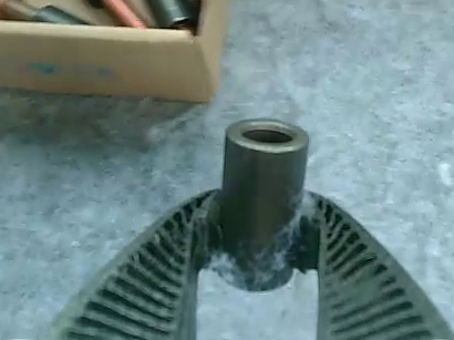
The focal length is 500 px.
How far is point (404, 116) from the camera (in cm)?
20.8
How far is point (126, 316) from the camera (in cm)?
8.5
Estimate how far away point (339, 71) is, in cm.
21.6
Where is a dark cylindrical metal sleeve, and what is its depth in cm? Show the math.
Location: (257, 208)
Edges: (246, 288), (270, 120)
Size in pixels = sqrt((270 - 246)^2 + (288 - 120)^2) = 170 px
Actual size ≈ 3.9 cm
Depth = focal length * actual size / size in pixels = 500 * 3.9 / 170 = 11.5 cm
